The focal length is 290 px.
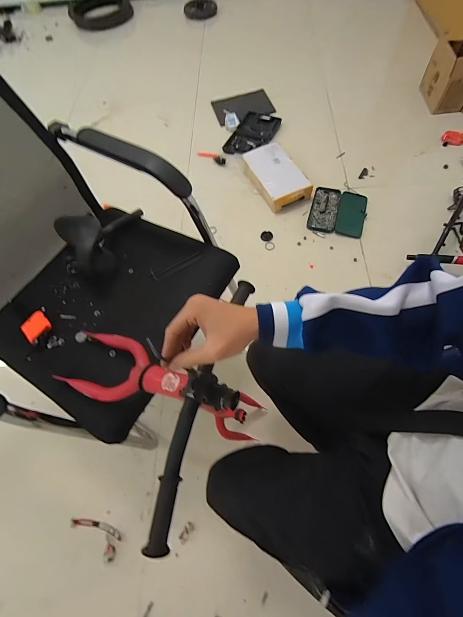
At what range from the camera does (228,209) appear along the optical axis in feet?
4.411

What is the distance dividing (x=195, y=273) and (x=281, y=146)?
3.553 feet

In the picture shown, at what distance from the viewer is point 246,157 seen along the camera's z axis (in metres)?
1.391

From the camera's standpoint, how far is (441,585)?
321 mm

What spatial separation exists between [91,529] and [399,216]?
1.636 m

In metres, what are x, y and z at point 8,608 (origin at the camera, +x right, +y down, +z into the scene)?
(-0.593, 0.803, 0.821)

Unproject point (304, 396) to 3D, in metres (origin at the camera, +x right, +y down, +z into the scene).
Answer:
(0.153, 0.179, 0.577)

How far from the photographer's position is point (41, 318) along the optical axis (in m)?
0.657

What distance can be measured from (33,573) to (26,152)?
1.099m

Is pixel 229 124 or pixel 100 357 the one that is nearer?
pixel 100 357

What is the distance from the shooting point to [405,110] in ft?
4.847

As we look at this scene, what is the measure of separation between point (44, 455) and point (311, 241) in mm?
1217

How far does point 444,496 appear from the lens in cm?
32.7

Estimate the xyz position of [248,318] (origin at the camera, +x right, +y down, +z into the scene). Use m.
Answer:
(0.022, 0.011, 0.338)

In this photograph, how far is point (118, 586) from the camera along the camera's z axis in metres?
0.816

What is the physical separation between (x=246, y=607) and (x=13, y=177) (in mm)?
1200

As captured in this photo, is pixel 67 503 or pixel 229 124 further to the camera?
pixel 229 124

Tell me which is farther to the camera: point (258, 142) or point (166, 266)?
point (258, 142)

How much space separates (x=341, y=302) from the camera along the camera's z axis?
1.042ft

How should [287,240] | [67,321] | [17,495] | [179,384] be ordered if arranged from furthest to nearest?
[287,240] → [17,495] → [67,321] → [179,384]

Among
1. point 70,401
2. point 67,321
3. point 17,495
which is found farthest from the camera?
point 17,495

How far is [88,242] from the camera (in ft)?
2.074

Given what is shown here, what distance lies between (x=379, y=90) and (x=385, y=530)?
2.015m
